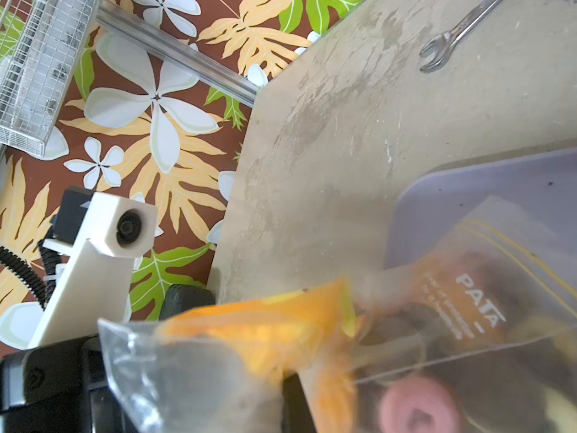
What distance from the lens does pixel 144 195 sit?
626 millimetres

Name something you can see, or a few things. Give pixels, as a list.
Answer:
- cookies (418, 417)

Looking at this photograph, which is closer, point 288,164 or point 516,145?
point 516,145

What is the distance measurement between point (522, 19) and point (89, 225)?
304 mm

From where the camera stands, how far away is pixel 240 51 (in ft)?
2.047

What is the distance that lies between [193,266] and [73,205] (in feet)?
1.726

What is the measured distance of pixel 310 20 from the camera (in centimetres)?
50.9

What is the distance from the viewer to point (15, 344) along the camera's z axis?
0.511 m

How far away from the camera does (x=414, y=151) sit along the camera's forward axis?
0.868ft

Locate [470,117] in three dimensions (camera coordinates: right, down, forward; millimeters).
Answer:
(132, -67, 230)

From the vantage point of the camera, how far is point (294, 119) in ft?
1.574

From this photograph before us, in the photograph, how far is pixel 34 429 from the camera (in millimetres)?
126

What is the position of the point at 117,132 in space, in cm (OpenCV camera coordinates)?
(-34.2, -15.6, 60.2)

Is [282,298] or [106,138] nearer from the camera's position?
[282,298]

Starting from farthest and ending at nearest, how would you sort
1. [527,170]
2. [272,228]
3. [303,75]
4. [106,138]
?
1. [106,138]
2. [303,75]
3. [272,228]
4. [527,170]

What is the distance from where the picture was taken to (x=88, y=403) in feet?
0.446

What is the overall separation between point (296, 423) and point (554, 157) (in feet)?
0.617

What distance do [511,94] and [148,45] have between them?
0.654 metres
